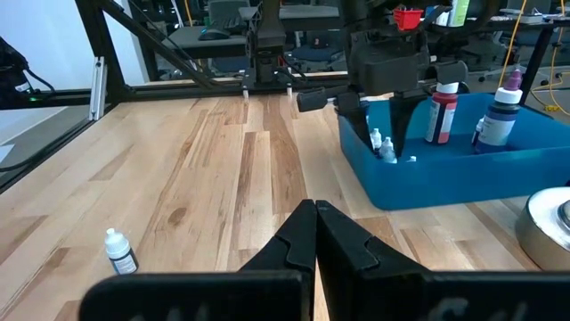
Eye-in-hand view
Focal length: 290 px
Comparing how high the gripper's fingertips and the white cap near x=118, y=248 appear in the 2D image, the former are higher.
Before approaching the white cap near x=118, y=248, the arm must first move 159 millimeters to the left and 102 millimeters down.
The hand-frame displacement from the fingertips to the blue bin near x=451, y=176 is 161 millimeters to the right, 66 millimeters down and 184 millimeters forward.
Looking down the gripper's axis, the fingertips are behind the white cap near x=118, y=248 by 111 millimeters.
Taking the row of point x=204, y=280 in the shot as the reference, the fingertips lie above it.
